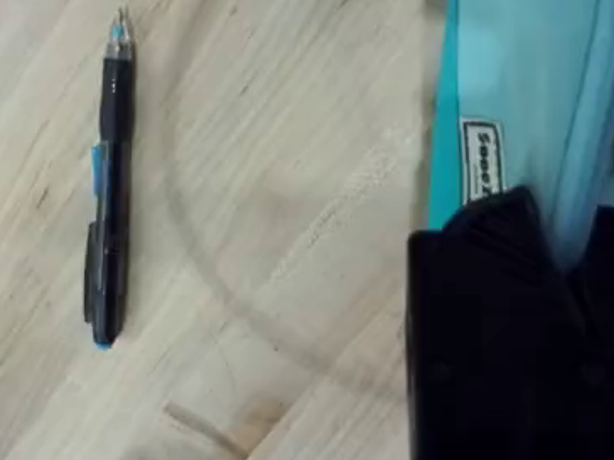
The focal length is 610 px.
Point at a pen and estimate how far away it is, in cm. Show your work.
Location: (110, 155)
Endpoints: (103, 348), (117, 16)
Size in pixels = √((117 − 103)² + (348 − 16)²) = 332 px
Actual size ≈ 14.4 cm
Distance from the camera = focal length × actual size ÷ size in pixels = 610 × 14.4 ÷ 332 = 26.5 cm
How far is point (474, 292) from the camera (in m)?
0.145
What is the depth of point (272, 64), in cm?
25.6
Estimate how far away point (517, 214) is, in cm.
17.0
